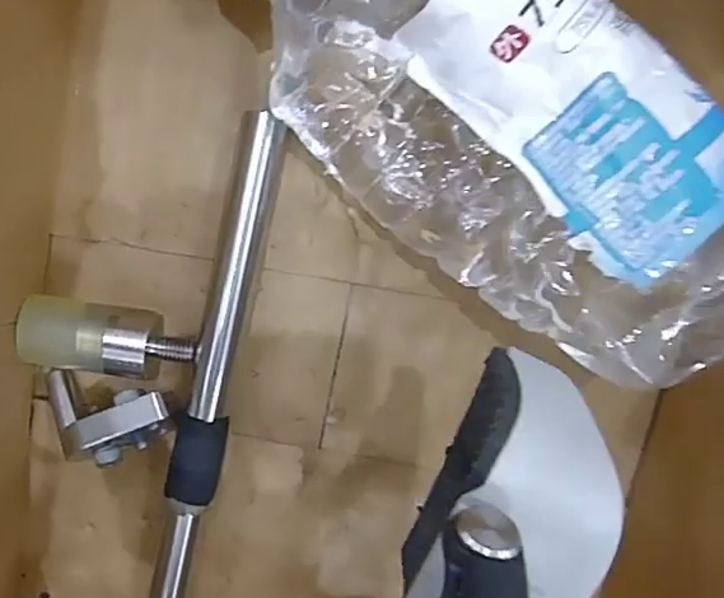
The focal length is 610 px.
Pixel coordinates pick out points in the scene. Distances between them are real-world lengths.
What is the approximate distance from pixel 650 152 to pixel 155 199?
0.479 feet

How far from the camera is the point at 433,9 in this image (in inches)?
6.56

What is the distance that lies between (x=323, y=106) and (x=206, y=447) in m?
0.116

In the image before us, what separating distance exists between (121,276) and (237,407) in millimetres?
63

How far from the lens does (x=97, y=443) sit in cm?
19.4

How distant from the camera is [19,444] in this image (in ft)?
0.651

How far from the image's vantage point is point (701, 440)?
0.204 metres

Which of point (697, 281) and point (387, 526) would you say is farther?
point (387, 526)

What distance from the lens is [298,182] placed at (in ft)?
0.705

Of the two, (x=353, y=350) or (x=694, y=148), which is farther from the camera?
(x=353, y=350)

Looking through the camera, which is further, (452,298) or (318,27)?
(452,298)

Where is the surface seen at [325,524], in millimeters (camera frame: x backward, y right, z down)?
(-222, -15, 84)

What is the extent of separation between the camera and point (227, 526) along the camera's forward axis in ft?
0.714

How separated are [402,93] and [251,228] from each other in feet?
0.209

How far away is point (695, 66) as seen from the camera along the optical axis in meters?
0.216

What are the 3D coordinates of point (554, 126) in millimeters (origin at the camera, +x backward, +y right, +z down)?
(-172, 46, -42)

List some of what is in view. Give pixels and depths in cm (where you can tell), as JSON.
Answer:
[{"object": "clear plastic bottle", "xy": [508, 136]}, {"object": "metal rod", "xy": [241, 239], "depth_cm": 20.4}]

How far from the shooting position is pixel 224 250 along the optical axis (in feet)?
0.670
